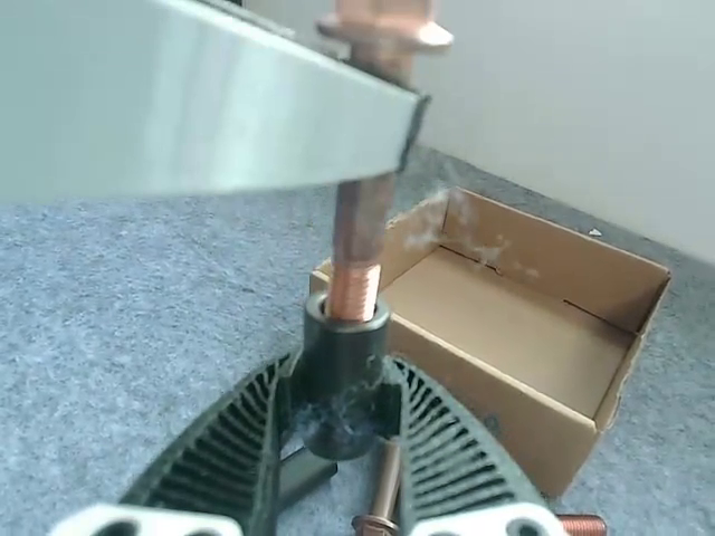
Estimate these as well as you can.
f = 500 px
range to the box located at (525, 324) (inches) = 12.8
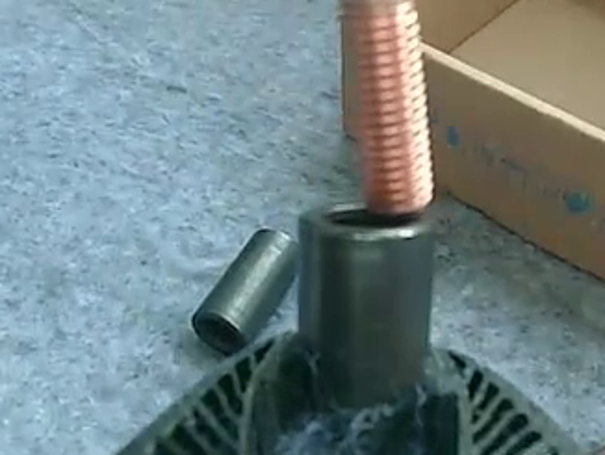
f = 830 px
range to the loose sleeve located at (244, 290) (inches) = 9.4
